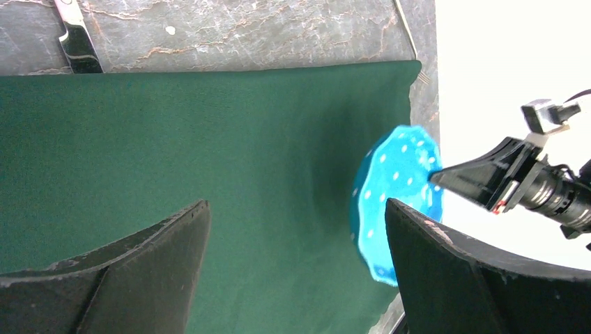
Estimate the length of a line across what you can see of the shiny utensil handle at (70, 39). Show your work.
Physical size ≈ 1.8 cm
Opposite edges: (60, 43), (87, 33)
Size in pixels = √((87 - 60)² + (43 - 33)²) = 29 px
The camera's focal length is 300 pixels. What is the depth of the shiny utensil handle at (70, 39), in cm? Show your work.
Depth = focal length × physical size / size in pixels = 300 × 1.8 / 29 = 18.6 cm
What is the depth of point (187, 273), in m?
0.118
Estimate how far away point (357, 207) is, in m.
0.313
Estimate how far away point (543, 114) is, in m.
0.378
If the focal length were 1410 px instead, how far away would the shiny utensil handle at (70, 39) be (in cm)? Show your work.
Depth = focal length × physical size / size in pixels = 1410 × 1.8 / 29 = 87.5 cm
